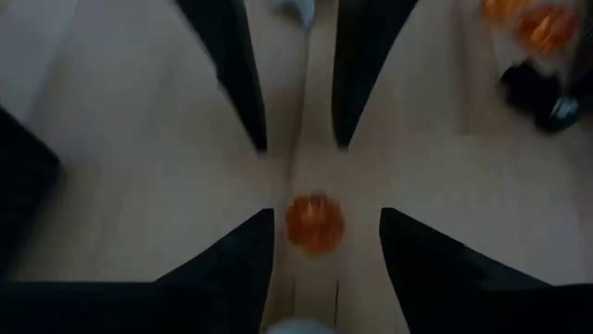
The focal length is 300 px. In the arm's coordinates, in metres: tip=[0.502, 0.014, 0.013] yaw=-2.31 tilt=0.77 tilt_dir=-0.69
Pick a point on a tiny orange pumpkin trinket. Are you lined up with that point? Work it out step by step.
Tiny orange pumpkin trinket: at (313, 213)
Where the gripper would land if lowered straight down: (329, 221)
Offset right in the image ≈ -0.006 m
Offset up in the image ≈ 0.002 m
Image right, in the arm's axes = (cos(yaw), sin(yaw)) = (cos(-2.31), sin(-2.31)) = (-0.674, -0.739)
Image up, in the arm's axes = (-sin(yaw), cos(yaw)) = (0.739, -0.674)
Move = offset right · image right + offset up · image up = -0.006 · (-0.674, -0.739) + 0.002 · (0.739, -0.674) = (0.006, 0.003) m
New position = tip + move = (0.502, 0.014) + (0.006, 0.003) = (0.508, 0.017) m
Distance to move = √(0.006² + 0.003²) = 0.007 m
Lined up (within 0.02 m)? 0.007 < 0.02, so yes
